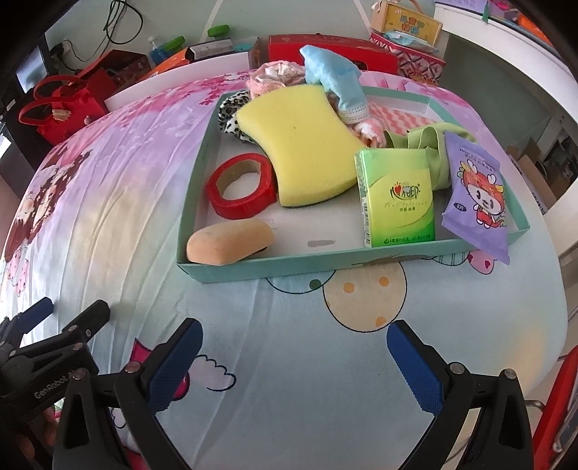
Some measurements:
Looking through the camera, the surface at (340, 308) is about 13.0 centimeters away.
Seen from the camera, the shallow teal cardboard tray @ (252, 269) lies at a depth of 12.5 centimeters.
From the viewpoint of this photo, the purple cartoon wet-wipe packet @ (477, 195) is 10.8 centimeters away.
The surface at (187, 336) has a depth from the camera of 8.7 centimeters.
